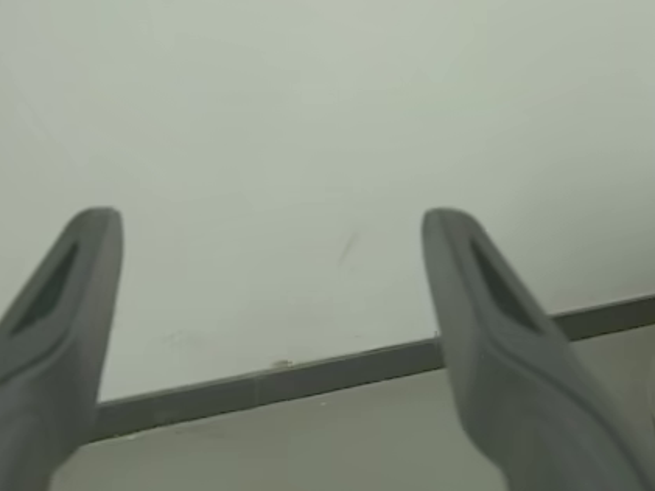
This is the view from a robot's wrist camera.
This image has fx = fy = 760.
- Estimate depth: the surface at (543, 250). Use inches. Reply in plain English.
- The camera is separated from the surface at (543, 250) by 36.4 in.
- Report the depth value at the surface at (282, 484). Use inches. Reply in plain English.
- As far as I can tell, the surface at (282, 484) is 31.7 in from the camera.
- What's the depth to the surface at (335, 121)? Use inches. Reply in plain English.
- The z-distance from the camera to the surface at (335, 121) is 29.4 in.
